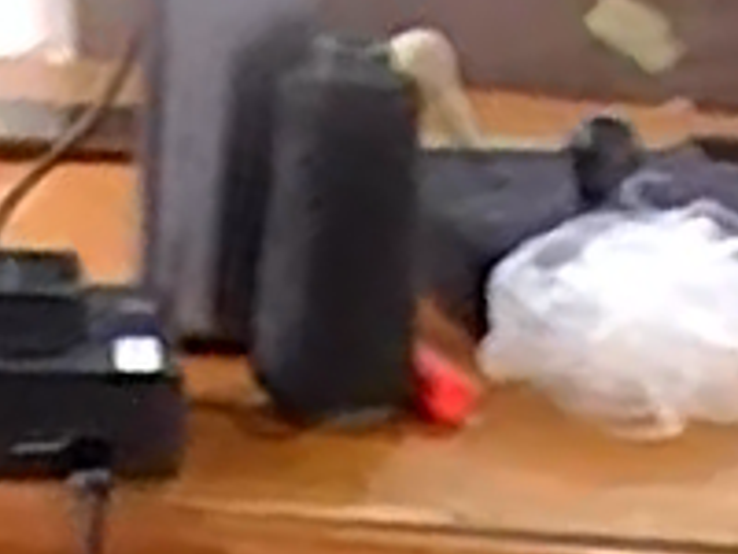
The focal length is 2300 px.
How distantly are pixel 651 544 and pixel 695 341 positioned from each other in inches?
2.80

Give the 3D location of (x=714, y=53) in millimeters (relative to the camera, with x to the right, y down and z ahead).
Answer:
(183, -119, 1220)

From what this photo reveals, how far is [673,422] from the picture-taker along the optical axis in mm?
687

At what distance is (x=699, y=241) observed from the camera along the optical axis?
0.73 meters

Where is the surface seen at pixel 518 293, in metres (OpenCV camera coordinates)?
(0.046, 0.005, 0.712)

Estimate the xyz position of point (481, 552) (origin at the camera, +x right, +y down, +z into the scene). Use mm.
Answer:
(30, 74, 618)

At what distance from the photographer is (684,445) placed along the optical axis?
2.265 feet

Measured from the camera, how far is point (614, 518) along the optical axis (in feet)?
2.14

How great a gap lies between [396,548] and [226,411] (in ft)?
0.31

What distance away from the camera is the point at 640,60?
123.6cm

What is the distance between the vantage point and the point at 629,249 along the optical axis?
0.73 m

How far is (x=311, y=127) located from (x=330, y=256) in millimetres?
39

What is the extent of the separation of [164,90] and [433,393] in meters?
0.13

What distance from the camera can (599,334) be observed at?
685 millimetres

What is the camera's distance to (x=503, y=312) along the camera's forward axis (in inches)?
28.25

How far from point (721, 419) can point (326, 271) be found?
132 millimetres

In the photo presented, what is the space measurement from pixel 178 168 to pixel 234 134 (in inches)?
0.83

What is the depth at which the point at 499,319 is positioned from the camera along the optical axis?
2.363ft
